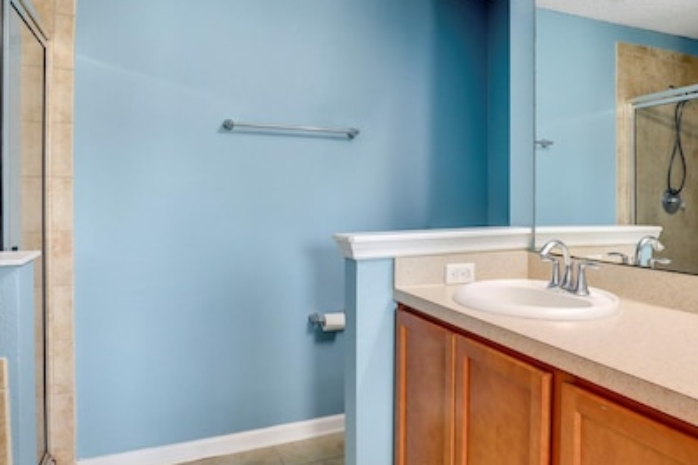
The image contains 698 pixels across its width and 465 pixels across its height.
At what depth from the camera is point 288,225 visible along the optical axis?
2475 millimetres

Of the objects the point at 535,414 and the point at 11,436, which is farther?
the point at 11,436

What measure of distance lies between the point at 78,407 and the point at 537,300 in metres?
1.93

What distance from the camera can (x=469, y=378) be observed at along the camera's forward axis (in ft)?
4.20

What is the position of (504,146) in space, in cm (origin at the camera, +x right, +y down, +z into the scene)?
(88, -49, 266)

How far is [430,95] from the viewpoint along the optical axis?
2.67 meters

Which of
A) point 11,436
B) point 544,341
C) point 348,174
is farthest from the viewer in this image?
point 348,174

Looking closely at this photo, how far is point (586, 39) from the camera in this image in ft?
5.20

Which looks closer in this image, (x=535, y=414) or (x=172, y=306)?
(x=535, y=414)

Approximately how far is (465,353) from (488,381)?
0.10 m

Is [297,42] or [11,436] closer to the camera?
[11,436]

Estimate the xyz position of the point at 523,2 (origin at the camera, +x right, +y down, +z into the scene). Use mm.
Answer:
(697, -914, 1835)

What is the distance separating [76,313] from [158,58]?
114 centimetres

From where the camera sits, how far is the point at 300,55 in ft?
7.96

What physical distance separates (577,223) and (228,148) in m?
1.58

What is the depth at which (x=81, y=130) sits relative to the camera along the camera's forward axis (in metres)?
2.18

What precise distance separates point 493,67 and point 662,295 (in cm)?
184

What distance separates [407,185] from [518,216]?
2.75ft

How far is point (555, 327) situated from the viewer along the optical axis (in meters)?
1.11

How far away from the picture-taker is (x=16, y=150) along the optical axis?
171 cm

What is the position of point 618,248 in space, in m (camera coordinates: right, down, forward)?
(0.86, 0.05, 1.50)

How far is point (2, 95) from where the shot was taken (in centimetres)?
153

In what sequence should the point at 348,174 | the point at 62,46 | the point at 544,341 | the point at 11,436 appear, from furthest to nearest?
the point at 348,174
the point at 62,46
the point at 11,436
the point at 544,341
